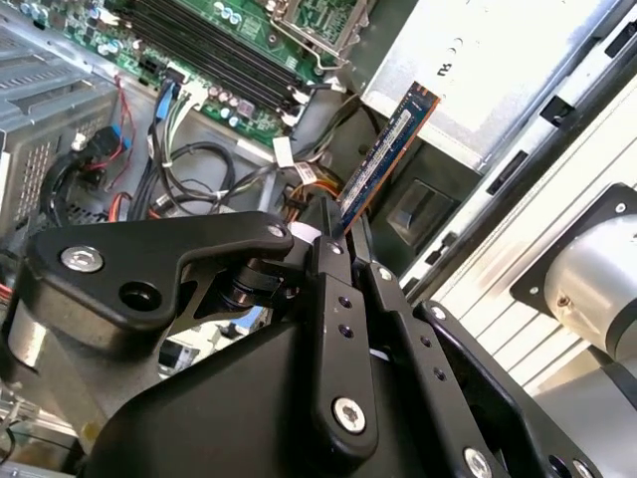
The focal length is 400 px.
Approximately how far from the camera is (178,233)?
0.285 ft

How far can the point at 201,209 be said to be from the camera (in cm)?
38.3

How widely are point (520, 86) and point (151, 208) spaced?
0.30 meters

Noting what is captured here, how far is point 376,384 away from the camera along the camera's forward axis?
0.269ft

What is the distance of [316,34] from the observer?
29.6cm

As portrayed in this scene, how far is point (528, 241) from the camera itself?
423 millimetres

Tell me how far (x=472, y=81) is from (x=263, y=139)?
0.20 meters

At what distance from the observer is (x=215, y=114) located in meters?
0.34

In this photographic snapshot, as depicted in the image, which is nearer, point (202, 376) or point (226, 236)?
point (202, 376)

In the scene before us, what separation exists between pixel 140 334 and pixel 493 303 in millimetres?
476

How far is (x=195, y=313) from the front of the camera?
0.322 feet

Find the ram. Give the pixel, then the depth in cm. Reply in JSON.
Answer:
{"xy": [384, 158], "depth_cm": 13.7}

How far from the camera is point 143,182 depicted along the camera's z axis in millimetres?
371

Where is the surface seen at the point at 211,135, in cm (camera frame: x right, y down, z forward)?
(-9.6, -9.3, 35.7)

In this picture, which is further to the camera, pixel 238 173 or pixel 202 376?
pixel 238 173

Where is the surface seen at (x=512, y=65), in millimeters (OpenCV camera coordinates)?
(94, -83, 188)

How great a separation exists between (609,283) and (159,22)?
46.3 centimetres

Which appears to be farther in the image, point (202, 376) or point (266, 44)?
point (266, 44)
